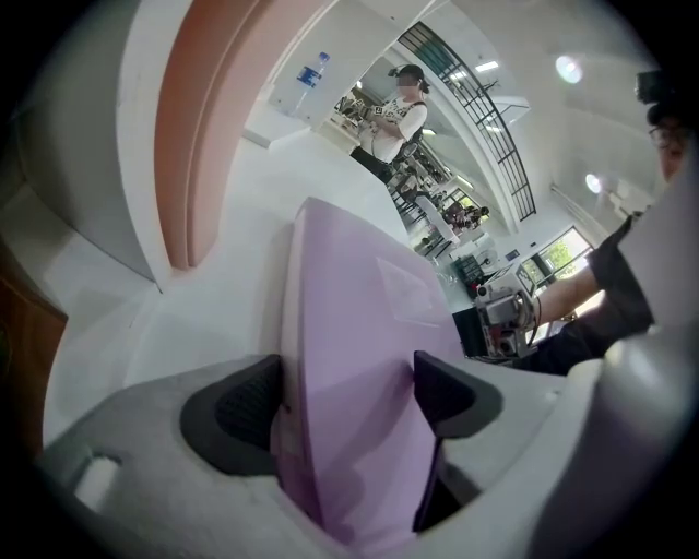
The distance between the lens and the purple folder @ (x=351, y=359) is 76 mm.
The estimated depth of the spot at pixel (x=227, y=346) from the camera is 81 mm.
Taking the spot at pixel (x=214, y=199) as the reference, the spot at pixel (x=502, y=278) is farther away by 139 mm.
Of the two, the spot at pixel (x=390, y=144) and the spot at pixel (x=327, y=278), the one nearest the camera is the spot at pixel (x=327, y=278).
